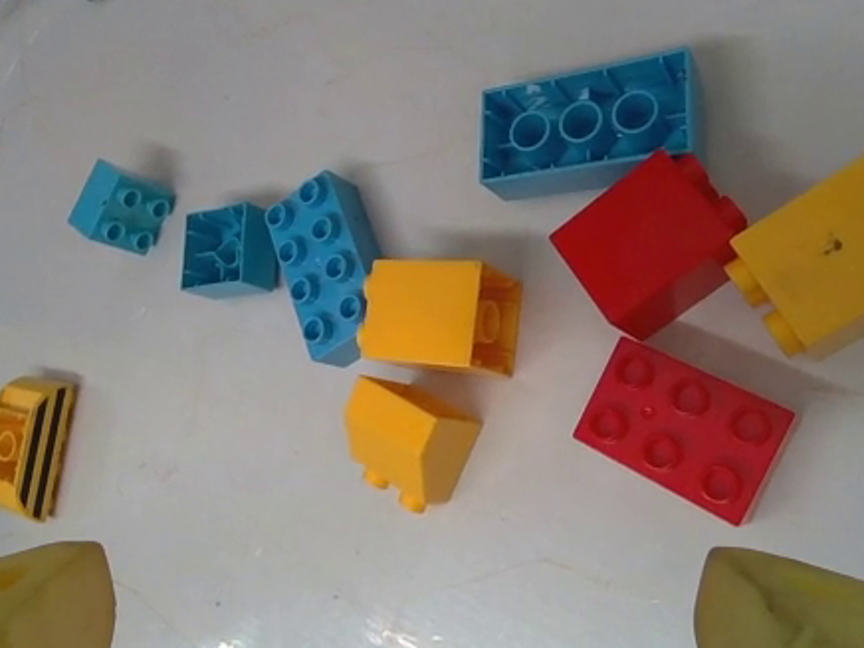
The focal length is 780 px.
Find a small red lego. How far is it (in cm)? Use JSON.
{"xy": [690, 432], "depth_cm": 20.0}
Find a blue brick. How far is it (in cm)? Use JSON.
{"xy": [322, 230], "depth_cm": 27.8}
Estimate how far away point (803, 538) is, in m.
0.199
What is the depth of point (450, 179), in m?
0.276
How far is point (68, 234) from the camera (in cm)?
38.9
